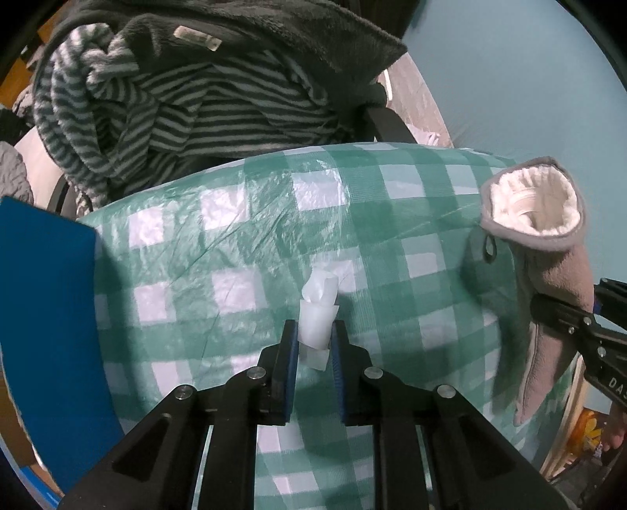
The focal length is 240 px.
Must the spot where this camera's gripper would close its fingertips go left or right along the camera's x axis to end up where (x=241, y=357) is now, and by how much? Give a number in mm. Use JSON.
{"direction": "left", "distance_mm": 49}

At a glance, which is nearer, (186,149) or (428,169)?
(428,169)

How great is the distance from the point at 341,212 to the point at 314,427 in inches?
6.37

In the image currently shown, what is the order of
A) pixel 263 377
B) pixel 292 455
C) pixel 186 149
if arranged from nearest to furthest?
1. pixel 263 377
2. pixel 292 455
3. pixel 186 149

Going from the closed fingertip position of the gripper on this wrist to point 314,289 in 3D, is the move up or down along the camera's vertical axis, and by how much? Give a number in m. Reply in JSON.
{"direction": "up", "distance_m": 0.022}

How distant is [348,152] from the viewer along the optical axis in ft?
0.59

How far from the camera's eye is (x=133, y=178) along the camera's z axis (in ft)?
0.98

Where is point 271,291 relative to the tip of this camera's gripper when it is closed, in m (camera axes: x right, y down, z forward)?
(-0.027, -0.017, 0.029)

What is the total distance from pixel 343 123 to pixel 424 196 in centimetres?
22.1

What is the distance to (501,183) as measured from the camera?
0.12 m

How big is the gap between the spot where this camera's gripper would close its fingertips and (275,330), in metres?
0.04

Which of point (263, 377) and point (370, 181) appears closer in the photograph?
point (263, 377)

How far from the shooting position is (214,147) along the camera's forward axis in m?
0.32

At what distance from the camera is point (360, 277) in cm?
16.6

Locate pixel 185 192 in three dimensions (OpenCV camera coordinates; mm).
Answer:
(-97, -55, 160)

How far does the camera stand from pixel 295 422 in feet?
0.50

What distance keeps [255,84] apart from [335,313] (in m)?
0.30

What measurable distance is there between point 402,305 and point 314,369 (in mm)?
79

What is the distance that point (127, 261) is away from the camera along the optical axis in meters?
0.15

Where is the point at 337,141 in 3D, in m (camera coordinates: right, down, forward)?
(0.045, -0.216, 0.383)

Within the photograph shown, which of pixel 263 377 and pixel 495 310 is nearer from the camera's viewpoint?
pixel 263 377

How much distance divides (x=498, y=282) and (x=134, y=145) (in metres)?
0.48

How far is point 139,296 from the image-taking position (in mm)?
150

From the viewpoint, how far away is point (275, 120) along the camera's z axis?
303mm

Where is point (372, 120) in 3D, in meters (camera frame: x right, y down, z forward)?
(0.077, -0.184, 0.262)

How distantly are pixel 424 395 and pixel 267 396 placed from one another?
2.13 inches

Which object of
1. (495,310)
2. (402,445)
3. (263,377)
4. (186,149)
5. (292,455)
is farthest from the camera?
(186,149)
